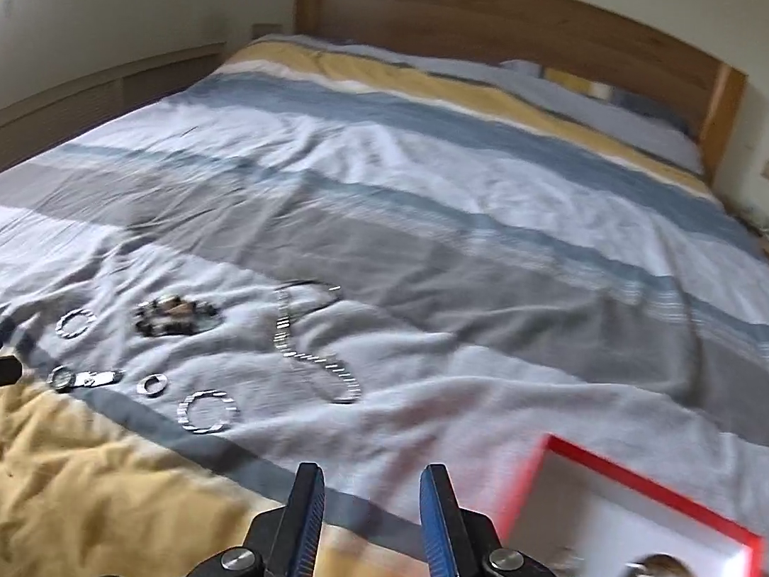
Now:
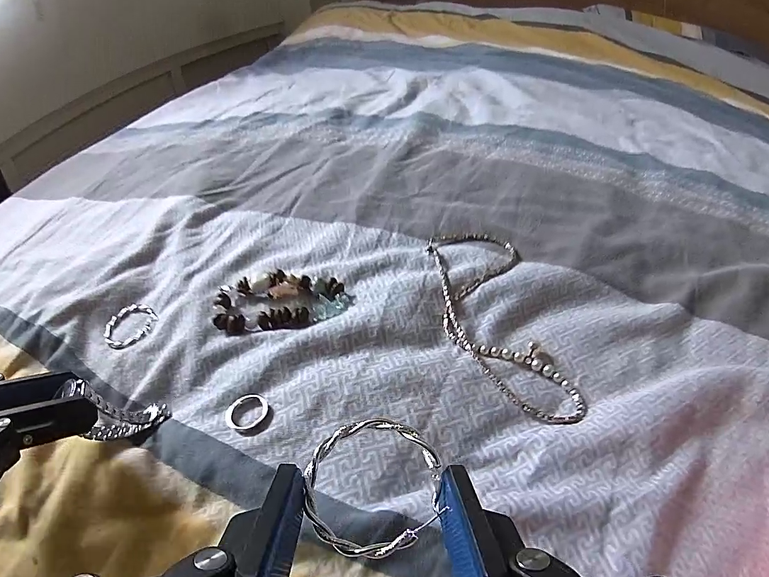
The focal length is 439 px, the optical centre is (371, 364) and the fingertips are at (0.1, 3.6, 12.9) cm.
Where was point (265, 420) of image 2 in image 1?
[162, 390]
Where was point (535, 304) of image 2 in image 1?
[342, 329]
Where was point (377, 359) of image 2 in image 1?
[234, 357]
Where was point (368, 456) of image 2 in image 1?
[214, 409]
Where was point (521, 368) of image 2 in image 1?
[321, 368]
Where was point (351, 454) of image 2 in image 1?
[204, 407]
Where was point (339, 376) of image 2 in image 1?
[209, 366]
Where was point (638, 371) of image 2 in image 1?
[406, 376]
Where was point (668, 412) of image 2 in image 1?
[415, 400]
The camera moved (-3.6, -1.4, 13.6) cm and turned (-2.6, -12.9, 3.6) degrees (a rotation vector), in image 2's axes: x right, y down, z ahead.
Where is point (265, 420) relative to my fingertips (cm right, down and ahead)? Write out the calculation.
In image 1: (162, 390)
Lens distortion: noticeable, but triangulation still works here
With the camera's turn undone = (162, 390) rotated by (2.6, 12.9, -3.6) degrees = (275, 378)
Parallax in y = 378 − 420 = -42 px
Pixels from centre = 378 − 364 = 14 px
Depth = (focal length × move down − pixels from centre × move ahead) / parallax = (439 × (-1.4) − 14 × 13.6) / (-42) = (-614.6 − 190.4) / (-42) = -805 / (-42) = 19.2 cm
Right of the camera ≈ -4.8 cm
Down from the camera ≈ 2.5 cm
From the fingertips = (right, down, depth) − fingertips = (-4.8, 2.5, 19.2) − (0.1, 3.6, 12.9) = (-4.9, -1.1, 6.3) cm
If I closed now, would that point be between the fingertips? no
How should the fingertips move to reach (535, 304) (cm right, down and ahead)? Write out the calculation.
In image 1: (342, 329)
Lens distortion: too large to triangulate
Depth by eye ≈ 23.3 cm
Right of the camera ≈ 9.2 cm
Down from the camera ≈ -3.4 cm
From the fingertips = (right, down, depth) − fingertips = (9.2, -3.4, 23.3) − (0.1, 3.6, 12.9) = (9.1, -7.0, 10.4) cm
If I closed now, would that point be between the fingertips? no
